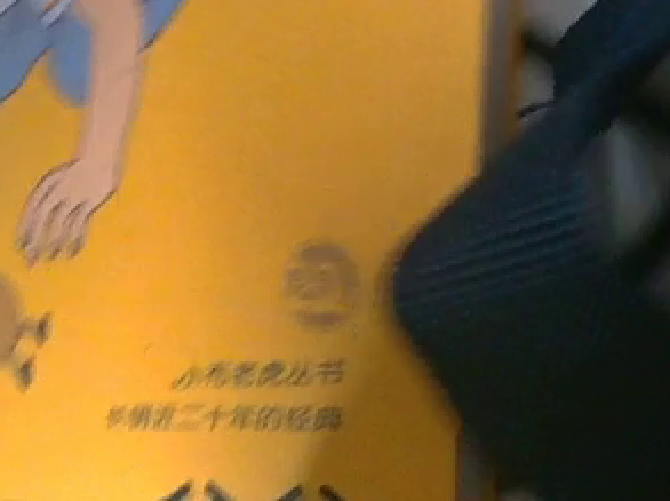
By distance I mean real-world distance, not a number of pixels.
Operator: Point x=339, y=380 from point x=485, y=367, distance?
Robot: 0.019 metres
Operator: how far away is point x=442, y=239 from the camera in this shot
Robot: 0.088 metres
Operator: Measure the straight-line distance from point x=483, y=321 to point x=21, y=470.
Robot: 0.072 metres
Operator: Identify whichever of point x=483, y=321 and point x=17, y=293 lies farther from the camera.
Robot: point x=17, y=293
